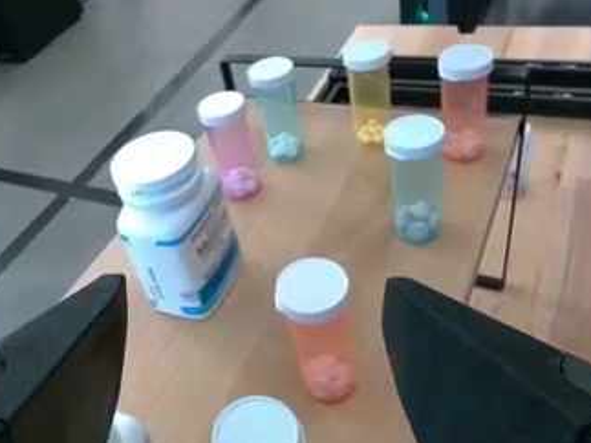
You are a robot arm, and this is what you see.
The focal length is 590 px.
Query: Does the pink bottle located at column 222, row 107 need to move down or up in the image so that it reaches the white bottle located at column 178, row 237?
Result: Down
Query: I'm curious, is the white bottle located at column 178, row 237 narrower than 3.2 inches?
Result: Yep
